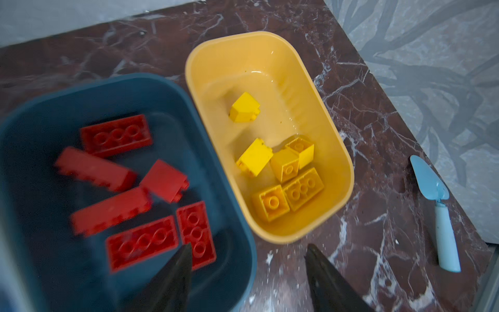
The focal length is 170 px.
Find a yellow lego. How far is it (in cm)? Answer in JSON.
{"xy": [253, 159], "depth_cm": 23.3}
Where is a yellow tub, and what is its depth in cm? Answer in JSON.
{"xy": [253, 63], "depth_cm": 28.6}
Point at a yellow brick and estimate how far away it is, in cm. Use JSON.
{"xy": [245, 111], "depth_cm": 24.6}
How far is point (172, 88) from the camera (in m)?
0.19
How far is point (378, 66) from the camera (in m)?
0.43
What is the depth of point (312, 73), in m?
0.34
